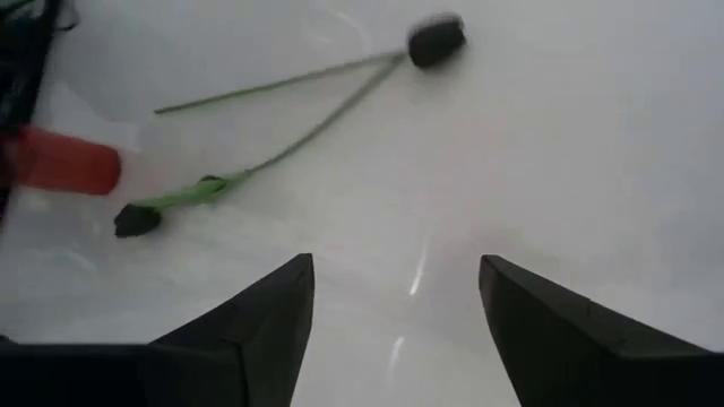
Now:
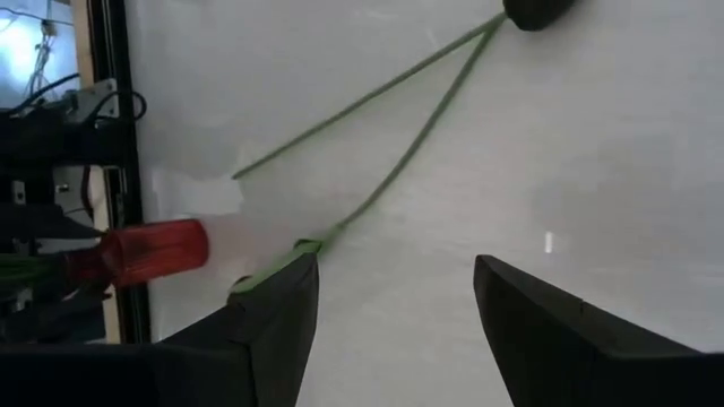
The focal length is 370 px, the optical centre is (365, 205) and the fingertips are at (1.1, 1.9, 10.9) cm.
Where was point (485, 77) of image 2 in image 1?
[385, 94]
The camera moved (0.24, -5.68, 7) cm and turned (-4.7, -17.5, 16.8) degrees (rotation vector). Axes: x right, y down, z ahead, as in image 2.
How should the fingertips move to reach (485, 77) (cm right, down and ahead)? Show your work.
In image 1: (385, 94)
Lens distortion: small
Corrected for the turn = (385, 94) rotated by (4.7, 17.5, -16.8) degrees = (463, 35)
Shift in y = 35 - 77 = -42 px
Pixels from centre = 35 - 205 = -170 px
Depth = (focal length · move down - pixels from centre · move ahead) / shift = (370 · (-5.68) - (-170) · 7) / (-42) = (-2101.6 - (-1190)) / (-42) = -911.6 / (-42) = 21.7 cm
Right of the camera = (x - centre x) · depth / focal length = (485 - 365) · 21.7 / 370 = 7.0 cm
Down from the camera = (y - centre y) · depth / focal length = (77 - 205) · 21.7 / 370 = -7.5 cm
Offset = (right, down, depth) - fingertips = (7.0, -7.5, 21.7) - (1.1, 1.9, 10.9) = (5.9, -9.4, 10.8) cm
Between the fingers? no
